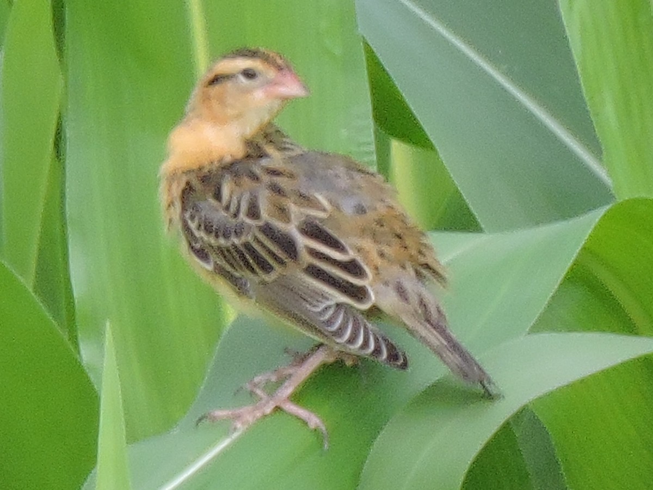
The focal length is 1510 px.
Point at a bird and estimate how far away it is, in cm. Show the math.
Position in the image: (297, 234)
Edge pixels: (196, 87), (490, 394)
Size in the image = sqrt((490 - 196)**2 + (394 - 87)**2) = 425 px
Real size ~ 11.0 cm
Distance = focal length * real size / size in the image = 1510 * 11.0 / 425 = 39.1 cm
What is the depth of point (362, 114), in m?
0.418
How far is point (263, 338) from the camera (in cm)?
41.0
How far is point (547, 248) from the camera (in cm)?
36.2
